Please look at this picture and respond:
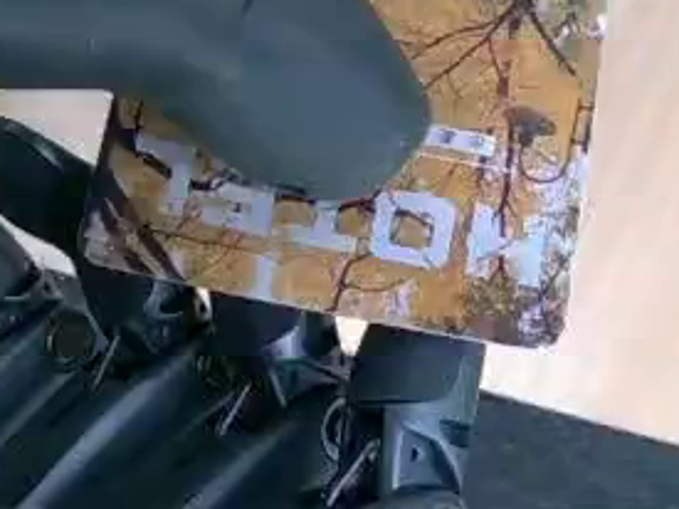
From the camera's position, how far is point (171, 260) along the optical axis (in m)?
0.124

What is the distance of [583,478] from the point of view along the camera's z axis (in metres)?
0.992

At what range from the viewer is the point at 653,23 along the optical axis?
0.225m

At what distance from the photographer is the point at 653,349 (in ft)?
0.852

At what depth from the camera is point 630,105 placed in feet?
0.760

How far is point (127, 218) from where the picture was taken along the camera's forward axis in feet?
0.406
